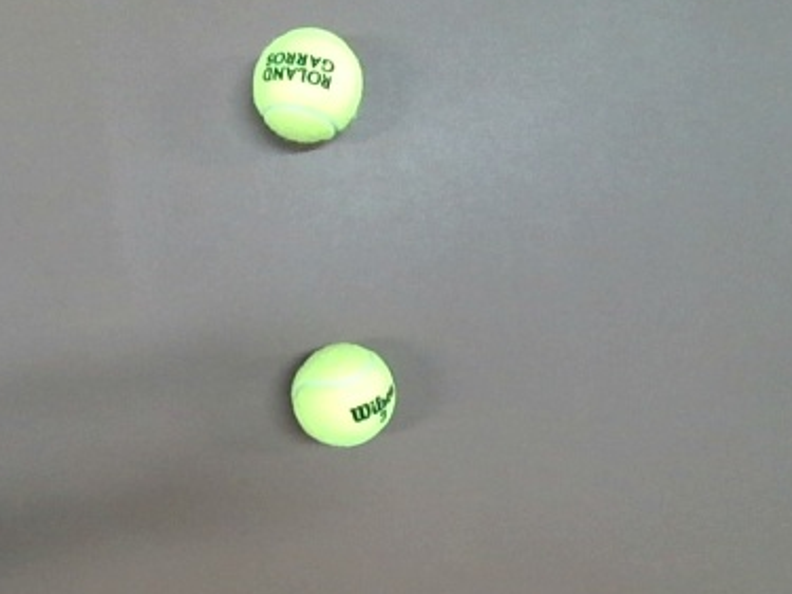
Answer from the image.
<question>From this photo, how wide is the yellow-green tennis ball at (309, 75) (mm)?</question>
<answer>approx. 65 millimetres</answer>
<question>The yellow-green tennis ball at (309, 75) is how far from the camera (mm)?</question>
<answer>approx. 478 millimetres</answer>
